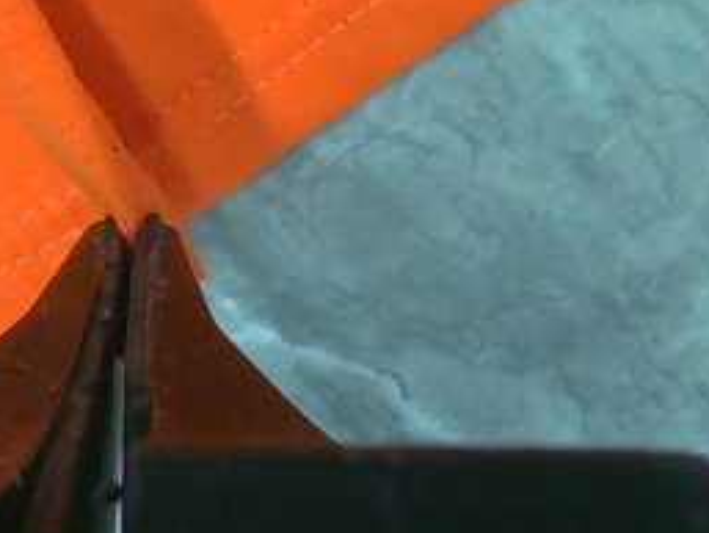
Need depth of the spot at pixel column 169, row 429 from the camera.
Maybe 8.1 centimeters.
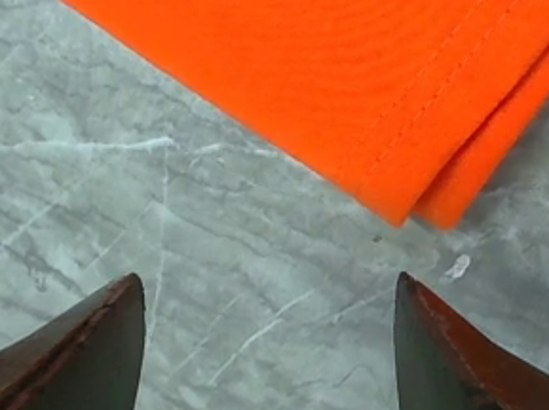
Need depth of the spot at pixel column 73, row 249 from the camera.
Maybe 23.2 centimeters.
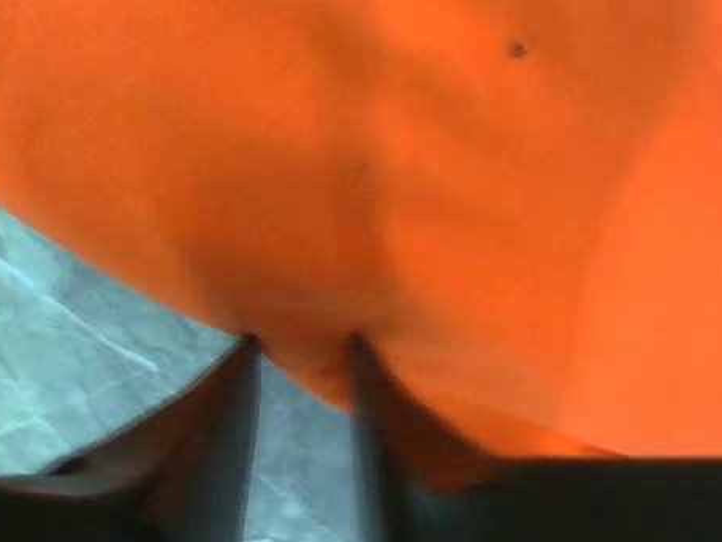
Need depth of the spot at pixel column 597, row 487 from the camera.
Maybe 3.4 centimeters.
